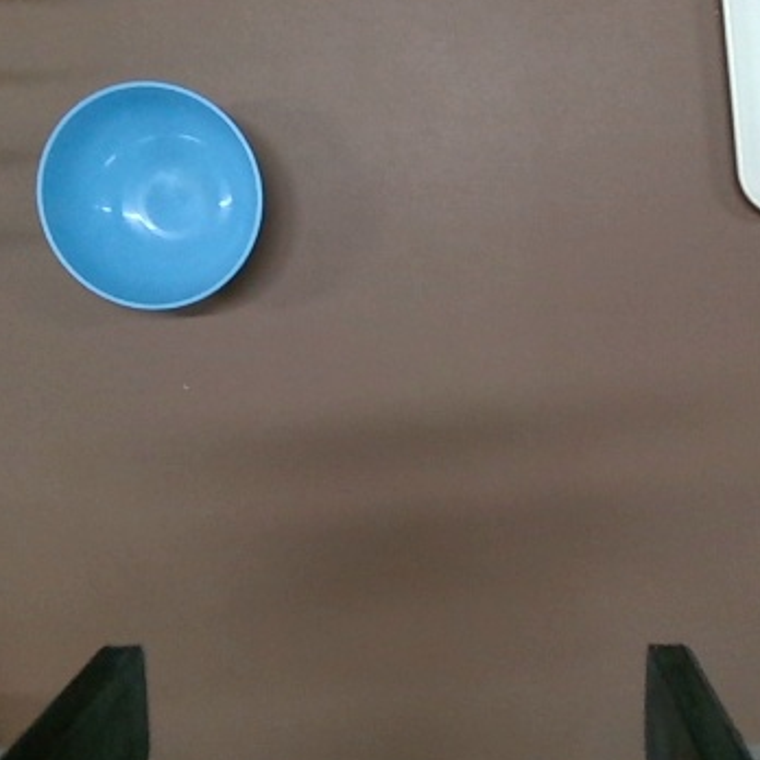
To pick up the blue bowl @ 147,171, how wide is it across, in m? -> 0.138 m
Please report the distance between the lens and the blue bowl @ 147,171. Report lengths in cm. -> 54.6 cm
